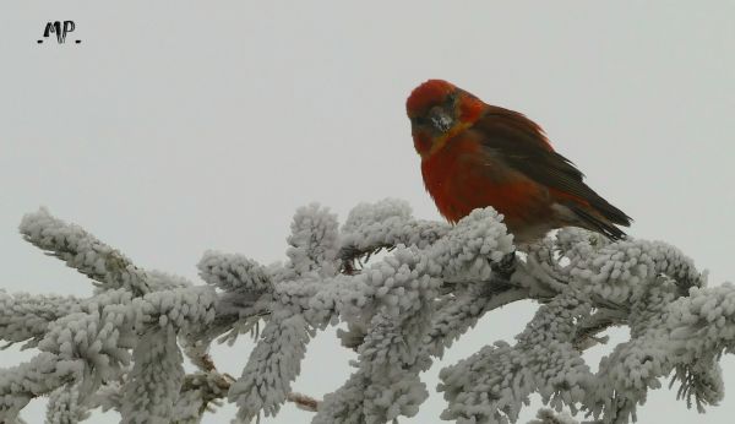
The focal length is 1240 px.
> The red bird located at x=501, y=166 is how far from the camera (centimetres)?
~71.5 cm.
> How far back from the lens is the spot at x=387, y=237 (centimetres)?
~51.6 cm.
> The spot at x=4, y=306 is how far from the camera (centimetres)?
~45.2 cm.
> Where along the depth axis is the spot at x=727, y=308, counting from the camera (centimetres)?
~42.3 cm.
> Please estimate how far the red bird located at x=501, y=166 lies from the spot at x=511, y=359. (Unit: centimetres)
~27.4 cm.
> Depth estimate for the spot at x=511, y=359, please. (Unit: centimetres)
~45.4 cm.
